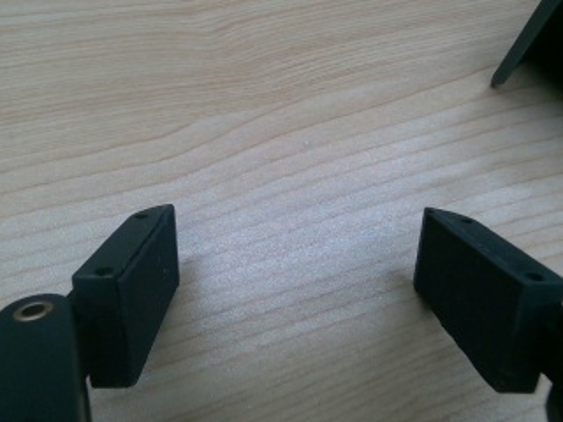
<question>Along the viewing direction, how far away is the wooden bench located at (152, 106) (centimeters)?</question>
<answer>13.8 centimeters</answer>
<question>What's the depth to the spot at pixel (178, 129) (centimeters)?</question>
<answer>13.4 centimeters</answer>
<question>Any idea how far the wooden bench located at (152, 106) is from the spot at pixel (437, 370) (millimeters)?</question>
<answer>125 millimeters</answer>
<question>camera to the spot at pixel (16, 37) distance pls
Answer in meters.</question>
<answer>0.152 meters</answer>
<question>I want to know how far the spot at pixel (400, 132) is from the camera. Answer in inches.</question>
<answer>5.5 inches</answer>
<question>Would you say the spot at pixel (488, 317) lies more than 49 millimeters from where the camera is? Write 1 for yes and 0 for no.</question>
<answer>1</answer>
